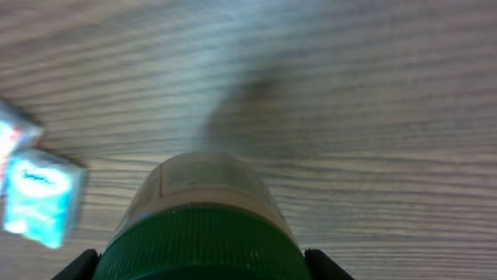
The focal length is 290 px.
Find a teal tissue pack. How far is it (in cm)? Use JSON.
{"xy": [45, 178], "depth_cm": 22.8}
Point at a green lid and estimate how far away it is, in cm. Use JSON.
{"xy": [204, 264], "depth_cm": 6.1}
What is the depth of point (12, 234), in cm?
29.0
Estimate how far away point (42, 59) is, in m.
0.226
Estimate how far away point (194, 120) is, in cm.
22.6
